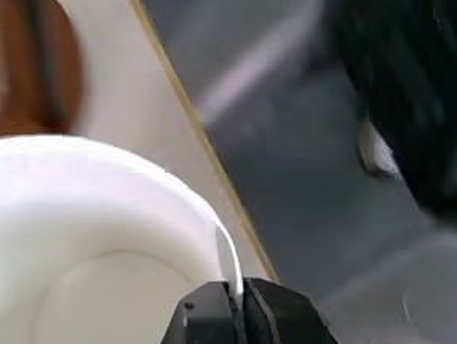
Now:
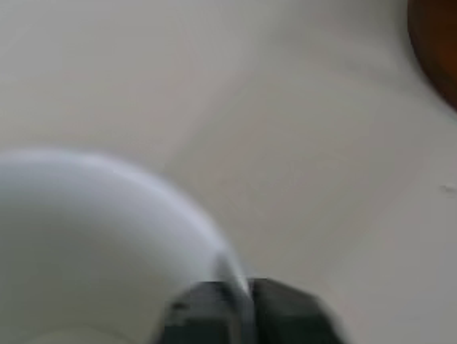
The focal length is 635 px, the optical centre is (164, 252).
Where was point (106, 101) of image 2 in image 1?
out of view
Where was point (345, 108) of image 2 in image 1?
out of view
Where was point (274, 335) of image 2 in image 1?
on the gripper
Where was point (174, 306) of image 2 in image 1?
on the gripper
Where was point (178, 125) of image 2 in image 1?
out of view
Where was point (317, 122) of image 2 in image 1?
out of view
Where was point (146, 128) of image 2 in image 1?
out of view
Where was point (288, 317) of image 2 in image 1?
on the gripper
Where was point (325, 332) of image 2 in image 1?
on the gripper
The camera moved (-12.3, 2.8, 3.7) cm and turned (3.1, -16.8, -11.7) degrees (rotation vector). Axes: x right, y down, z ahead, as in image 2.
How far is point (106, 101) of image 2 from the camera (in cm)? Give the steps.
Same point in image 1: out of view, so can't triangulate
Estimated depth ≈ 22.0 cm
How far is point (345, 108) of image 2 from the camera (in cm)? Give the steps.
Same point in image 1: out of view, so can't triangulate
Estimated depth ≈ 20.7 cm
